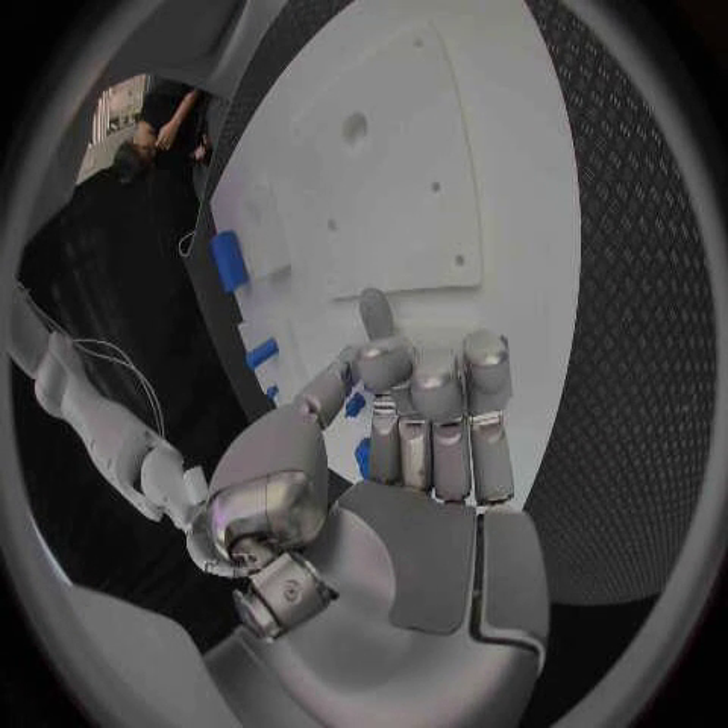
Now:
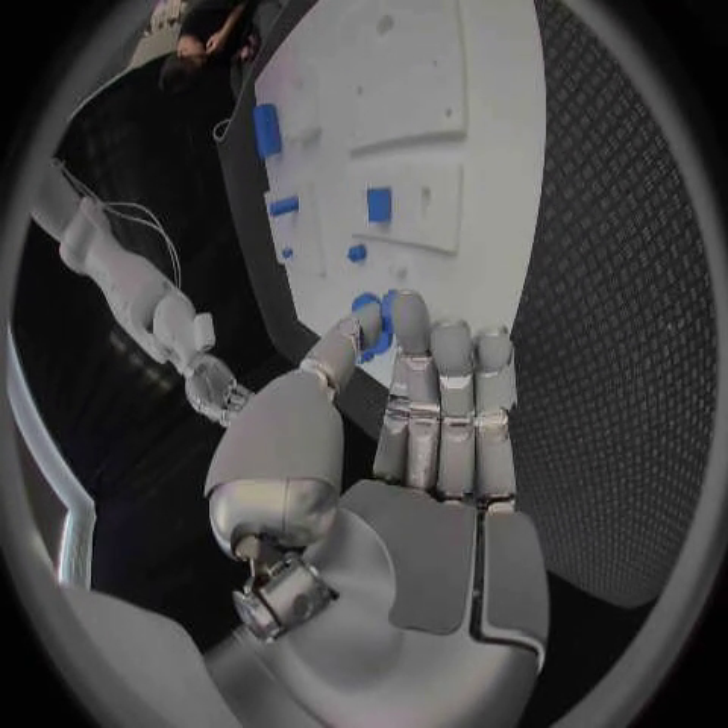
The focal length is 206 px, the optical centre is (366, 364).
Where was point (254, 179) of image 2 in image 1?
[225, 305]
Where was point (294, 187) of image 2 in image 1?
[270, 329]
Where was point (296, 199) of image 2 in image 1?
[274, 342]
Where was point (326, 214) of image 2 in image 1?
[312, 360]
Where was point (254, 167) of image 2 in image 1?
[223, 292]
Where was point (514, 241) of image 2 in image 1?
[539, 392]
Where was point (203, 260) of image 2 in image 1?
[186, 381]
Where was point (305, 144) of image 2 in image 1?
[275, 280]
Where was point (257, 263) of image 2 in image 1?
[241, 384]
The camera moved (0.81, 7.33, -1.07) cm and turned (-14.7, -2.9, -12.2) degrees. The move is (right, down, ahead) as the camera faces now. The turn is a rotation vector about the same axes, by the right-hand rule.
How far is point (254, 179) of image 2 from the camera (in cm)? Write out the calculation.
Match in image 1: (225, 305)
Lens distortion: too large to triangulate
Depth by eye ≈ 31.8 cm
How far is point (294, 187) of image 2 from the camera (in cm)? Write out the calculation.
Match in image 1: (270, 329)
Lens distortion: too large to triangulate
Depth by eye ≈ 21.8 cm
